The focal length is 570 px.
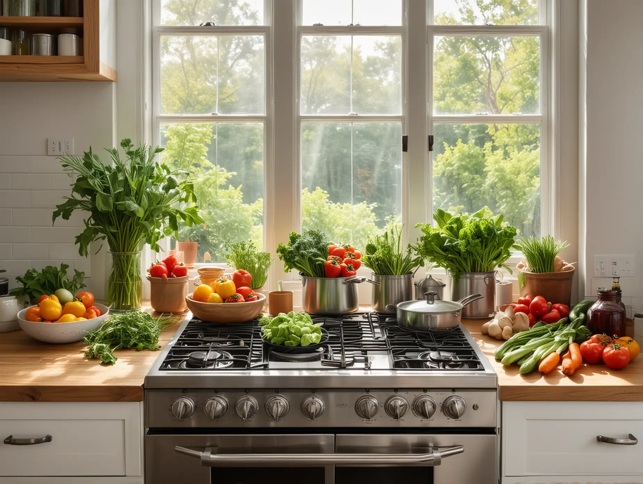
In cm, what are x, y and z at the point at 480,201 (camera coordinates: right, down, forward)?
(83, -21, 294)

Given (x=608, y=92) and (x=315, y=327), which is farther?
(x=608, y=92)

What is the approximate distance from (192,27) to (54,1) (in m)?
0.66

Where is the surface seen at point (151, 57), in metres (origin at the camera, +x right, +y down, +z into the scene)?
(-0.89, -0.96, 2.94)

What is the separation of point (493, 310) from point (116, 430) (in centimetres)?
171

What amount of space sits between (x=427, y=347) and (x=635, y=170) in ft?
4.52

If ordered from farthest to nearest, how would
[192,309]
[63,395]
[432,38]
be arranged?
[432,38] > [192,309] > [63,395]

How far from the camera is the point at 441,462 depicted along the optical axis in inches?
72.7

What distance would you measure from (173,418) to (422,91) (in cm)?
196

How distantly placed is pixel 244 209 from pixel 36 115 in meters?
1.11

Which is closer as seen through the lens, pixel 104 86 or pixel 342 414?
pixel 342 414

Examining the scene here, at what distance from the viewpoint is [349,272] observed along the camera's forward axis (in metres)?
2.57

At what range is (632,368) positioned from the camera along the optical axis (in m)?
2.04

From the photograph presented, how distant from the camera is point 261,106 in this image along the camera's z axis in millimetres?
2949

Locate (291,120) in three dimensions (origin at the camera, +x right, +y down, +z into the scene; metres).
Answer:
(-0.16, -0.62, 2.90)

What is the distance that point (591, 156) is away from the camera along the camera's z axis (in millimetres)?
2662

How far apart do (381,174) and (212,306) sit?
45.0 inches

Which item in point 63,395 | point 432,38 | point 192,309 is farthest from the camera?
point 432,38

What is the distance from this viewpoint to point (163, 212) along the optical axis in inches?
106

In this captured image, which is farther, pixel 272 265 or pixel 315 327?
pixel 272 265

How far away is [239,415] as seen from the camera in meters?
1.83

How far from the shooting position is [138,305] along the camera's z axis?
2.71 m

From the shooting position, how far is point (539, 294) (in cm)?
264
